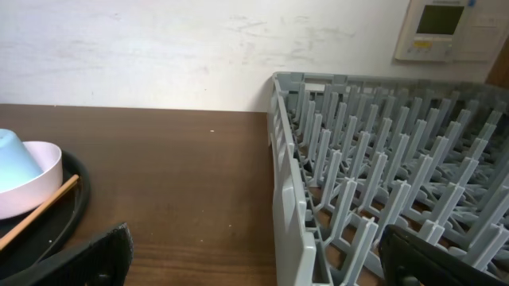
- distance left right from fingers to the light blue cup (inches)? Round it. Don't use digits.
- left eleven inches
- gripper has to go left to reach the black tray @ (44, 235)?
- yes
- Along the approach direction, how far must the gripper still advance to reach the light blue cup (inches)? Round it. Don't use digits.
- seven inches
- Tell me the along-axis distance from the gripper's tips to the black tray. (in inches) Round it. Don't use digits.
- six inches
